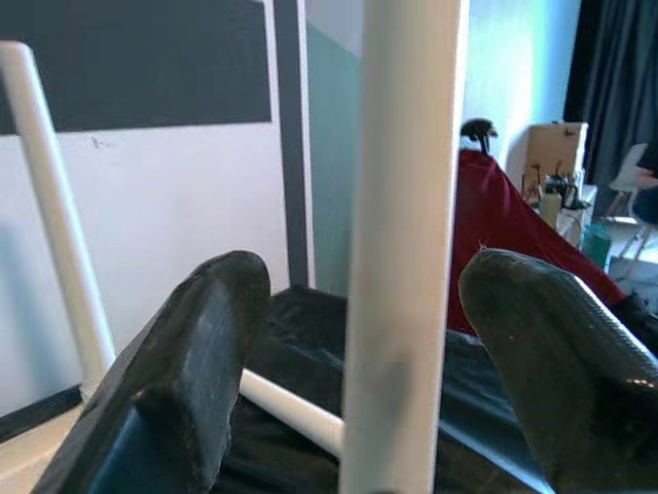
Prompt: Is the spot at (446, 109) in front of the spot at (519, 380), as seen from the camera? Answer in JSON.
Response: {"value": false}

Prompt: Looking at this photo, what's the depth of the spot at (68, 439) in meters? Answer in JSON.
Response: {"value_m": 0.058}

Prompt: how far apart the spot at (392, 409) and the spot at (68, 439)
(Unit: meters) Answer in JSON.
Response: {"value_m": 0.069}

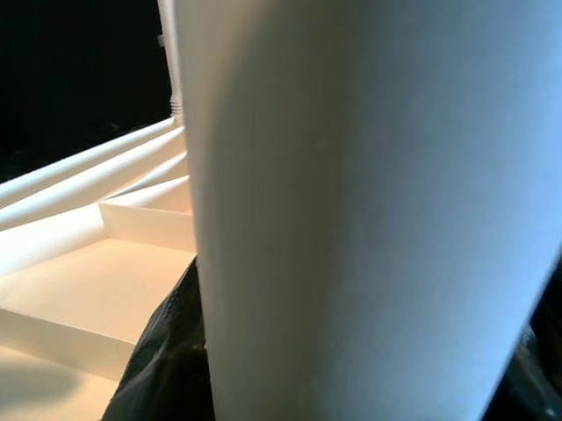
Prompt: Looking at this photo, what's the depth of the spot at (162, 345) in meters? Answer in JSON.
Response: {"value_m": 0.062}

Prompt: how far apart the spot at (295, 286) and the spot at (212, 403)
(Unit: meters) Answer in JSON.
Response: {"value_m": 0.029}

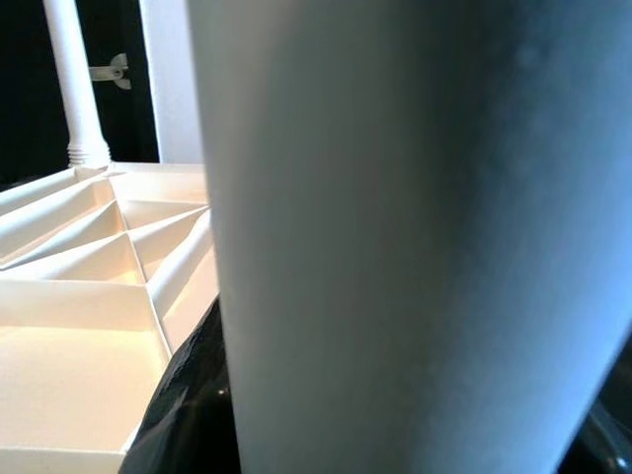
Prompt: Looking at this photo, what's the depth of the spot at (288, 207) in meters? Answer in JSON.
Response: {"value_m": 0.054}

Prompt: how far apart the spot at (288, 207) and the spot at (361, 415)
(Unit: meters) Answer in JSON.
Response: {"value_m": 0.034}

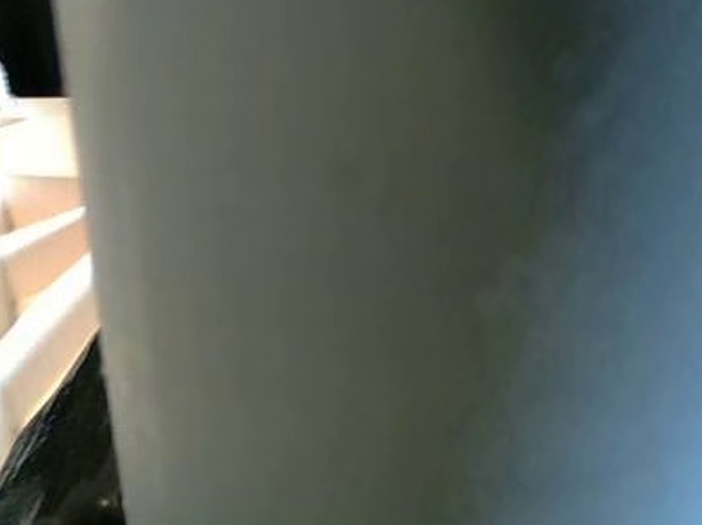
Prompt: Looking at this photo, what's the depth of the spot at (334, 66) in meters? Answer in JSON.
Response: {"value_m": 0.046}

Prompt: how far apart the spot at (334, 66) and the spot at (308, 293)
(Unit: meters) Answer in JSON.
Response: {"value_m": 0.017}

